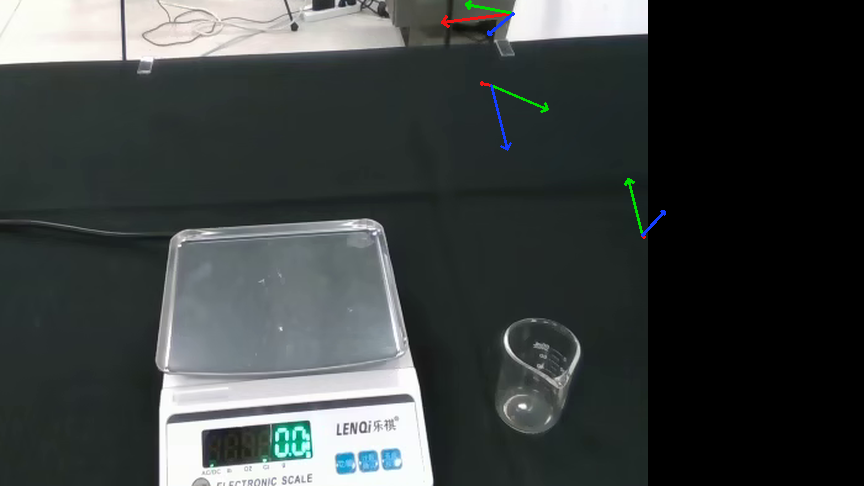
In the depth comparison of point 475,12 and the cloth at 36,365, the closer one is the cloth at 36,365.
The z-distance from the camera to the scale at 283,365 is 553 mm.
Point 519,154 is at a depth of 858 mm.
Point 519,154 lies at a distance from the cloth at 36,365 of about 552 mm.
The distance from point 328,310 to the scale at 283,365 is 61 mm.
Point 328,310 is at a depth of 588 mm.
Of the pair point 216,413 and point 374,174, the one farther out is point 374,174.
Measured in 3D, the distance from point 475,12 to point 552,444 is 1849 mm.
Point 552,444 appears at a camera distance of 576 mm.
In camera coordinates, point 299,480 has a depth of 526 mm.
